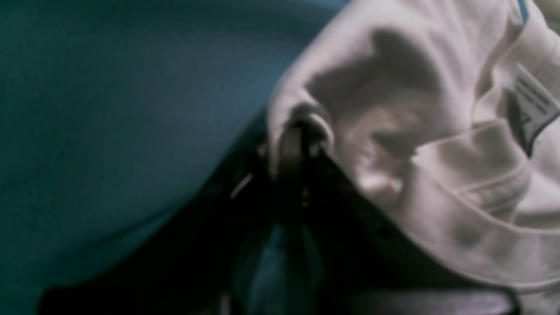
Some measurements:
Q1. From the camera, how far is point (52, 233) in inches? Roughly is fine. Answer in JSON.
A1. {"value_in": 4}

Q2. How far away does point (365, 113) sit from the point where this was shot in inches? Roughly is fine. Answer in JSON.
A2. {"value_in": 5}

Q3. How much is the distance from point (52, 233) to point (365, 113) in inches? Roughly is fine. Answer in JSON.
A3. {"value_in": 6}

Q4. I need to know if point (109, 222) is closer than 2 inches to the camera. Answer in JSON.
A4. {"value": false}

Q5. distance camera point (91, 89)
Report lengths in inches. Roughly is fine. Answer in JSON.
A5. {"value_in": 4}

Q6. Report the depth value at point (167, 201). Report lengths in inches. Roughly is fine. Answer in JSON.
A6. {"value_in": 4}

